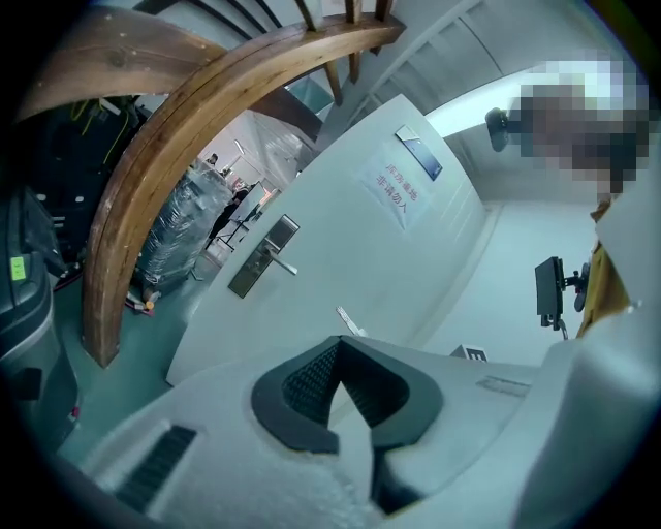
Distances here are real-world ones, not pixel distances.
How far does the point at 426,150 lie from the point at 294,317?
3.046ft

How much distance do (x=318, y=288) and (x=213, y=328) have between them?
17.86 inches

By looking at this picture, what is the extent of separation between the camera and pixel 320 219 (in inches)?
20.67

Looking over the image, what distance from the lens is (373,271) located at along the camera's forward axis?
1.929 feet

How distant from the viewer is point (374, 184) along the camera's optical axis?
0.542m

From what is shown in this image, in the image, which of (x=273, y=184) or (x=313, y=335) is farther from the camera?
(x=273, y=184)

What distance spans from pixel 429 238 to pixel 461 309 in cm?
36.9

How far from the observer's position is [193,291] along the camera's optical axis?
137.1 centimetres

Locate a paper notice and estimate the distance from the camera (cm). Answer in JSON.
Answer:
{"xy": [392, 192], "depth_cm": 56.1}

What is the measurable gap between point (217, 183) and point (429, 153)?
4.048ft

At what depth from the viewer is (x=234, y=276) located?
49.7 cm

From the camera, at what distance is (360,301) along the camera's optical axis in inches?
23.38

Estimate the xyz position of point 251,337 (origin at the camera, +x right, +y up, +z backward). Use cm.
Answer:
(-30.7, -28.9, -53.7)

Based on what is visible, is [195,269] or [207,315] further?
[195,269]

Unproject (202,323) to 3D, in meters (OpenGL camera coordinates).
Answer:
(-0.507, -0.242, -0.497)

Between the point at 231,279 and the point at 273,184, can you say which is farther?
the point at 273,184

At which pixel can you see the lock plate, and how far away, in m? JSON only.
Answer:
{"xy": [263, 258], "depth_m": 0.507}

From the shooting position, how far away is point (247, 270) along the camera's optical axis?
50.2 cm

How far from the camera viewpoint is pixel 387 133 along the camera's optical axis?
1.701 ft
